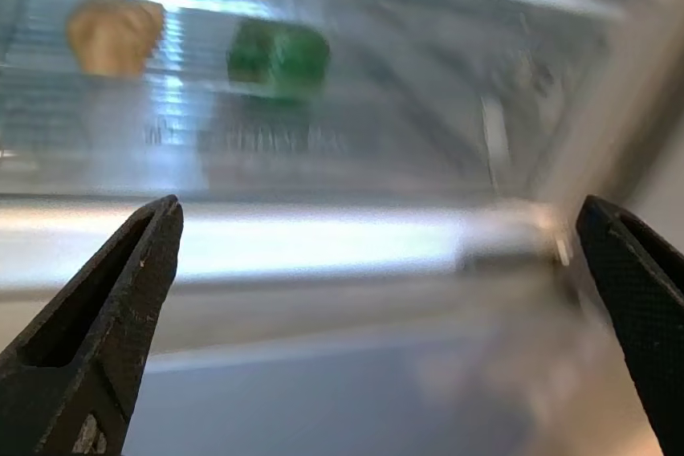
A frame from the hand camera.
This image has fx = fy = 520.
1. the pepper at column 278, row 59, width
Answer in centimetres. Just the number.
5.7
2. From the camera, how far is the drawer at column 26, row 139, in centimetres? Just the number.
27.6
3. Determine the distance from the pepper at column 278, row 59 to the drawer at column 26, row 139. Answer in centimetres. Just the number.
14.3
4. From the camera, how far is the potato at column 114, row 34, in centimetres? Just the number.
26.1
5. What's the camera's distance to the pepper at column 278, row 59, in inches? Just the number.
11.6
